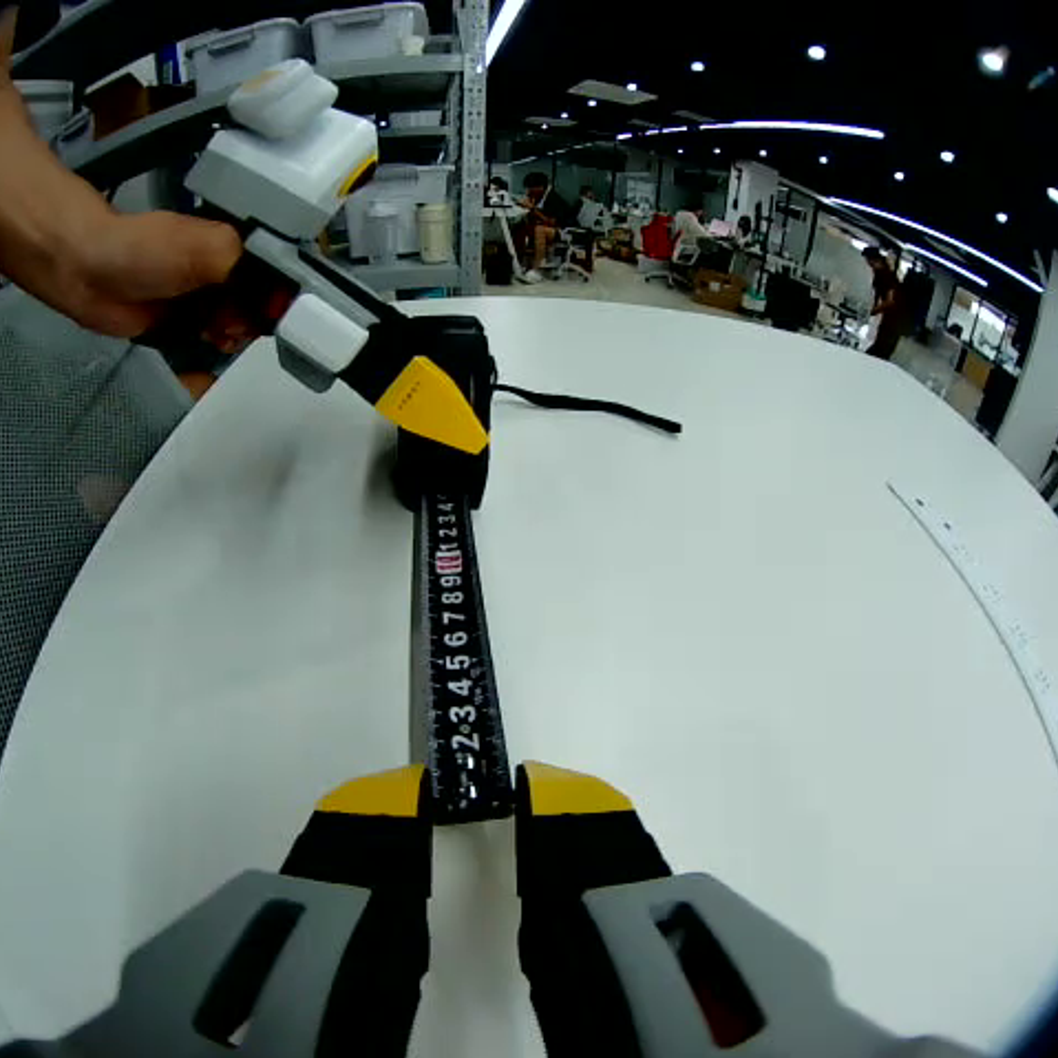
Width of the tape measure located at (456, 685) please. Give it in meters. Close to 0.025 m.
